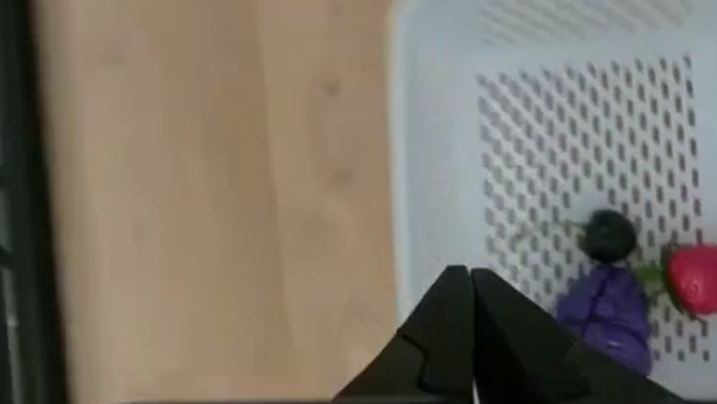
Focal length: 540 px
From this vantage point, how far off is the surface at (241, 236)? around 323 millimeters
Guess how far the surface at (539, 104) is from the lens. around 258 millimeters
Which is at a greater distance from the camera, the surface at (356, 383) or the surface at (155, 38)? the surface at (155, 38)
